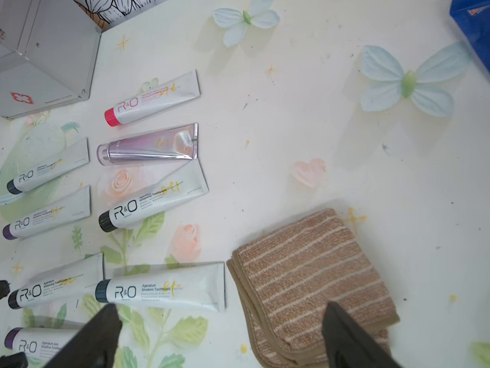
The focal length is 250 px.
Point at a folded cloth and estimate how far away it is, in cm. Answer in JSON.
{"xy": [306, 269], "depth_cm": 25.3}
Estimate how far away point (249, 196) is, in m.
0.310
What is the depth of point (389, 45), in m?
0.300
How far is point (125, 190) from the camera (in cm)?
38.8
